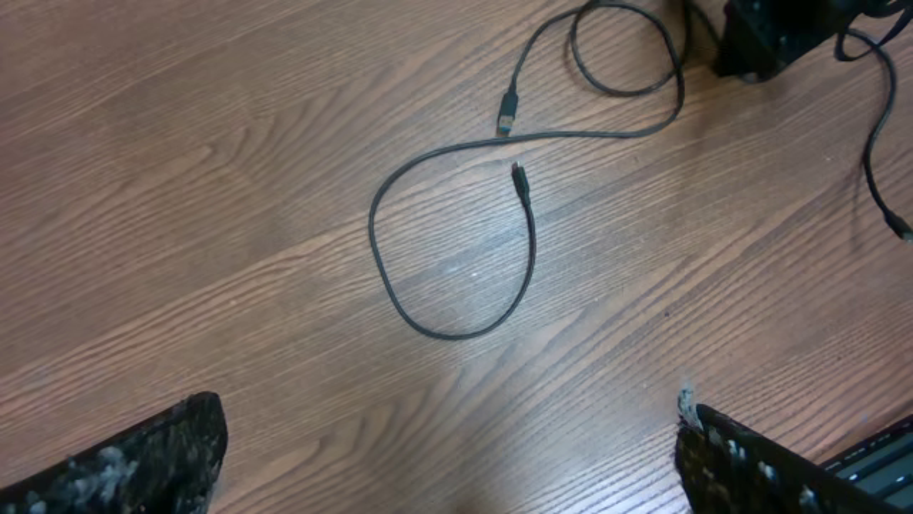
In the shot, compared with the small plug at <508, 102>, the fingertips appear lower.
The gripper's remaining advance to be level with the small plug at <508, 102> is 37.8 cm.
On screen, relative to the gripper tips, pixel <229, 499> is lower.
